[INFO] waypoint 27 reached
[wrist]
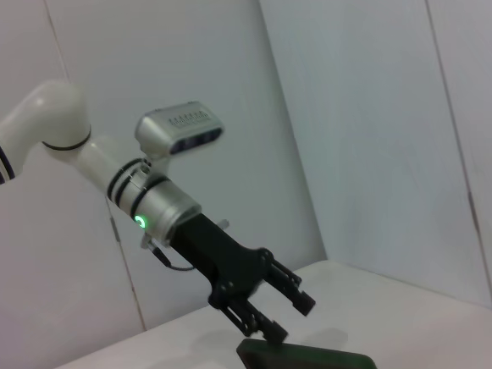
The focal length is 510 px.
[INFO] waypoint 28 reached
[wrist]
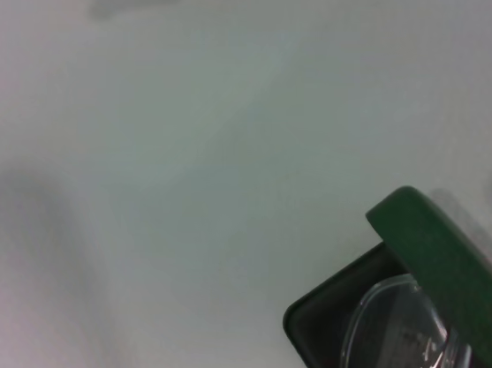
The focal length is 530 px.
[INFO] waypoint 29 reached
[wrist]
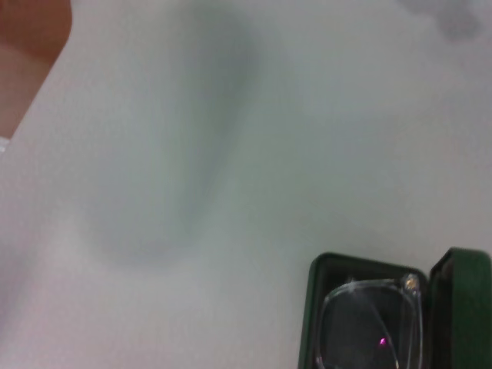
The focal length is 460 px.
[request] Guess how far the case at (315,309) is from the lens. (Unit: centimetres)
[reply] 26 cm.
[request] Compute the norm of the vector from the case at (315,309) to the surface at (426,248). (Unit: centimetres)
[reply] ~8 cm
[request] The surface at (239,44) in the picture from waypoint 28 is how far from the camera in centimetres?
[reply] The camera is 29 cm from the surface at (239,44) in the picture from waypoint 28.
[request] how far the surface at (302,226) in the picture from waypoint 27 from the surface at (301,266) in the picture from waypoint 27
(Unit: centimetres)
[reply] Approximately 8 cm.
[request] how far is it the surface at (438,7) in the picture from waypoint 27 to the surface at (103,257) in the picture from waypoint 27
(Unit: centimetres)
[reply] About 62 cm apart.
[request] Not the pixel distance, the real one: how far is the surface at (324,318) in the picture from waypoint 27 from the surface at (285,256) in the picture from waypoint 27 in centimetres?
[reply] They're about 23 cm apart.
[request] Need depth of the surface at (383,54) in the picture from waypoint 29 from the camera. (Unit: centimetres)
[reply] It's 32 cm away.
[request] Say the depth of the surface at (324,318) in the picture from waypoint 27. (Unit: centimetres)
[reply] 78 cm from the camera.
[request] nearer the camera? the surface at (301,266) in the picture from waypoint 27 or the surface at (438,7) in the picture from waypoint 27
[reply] The surface at (438,7) in the picture from waypoint 27 is closer.
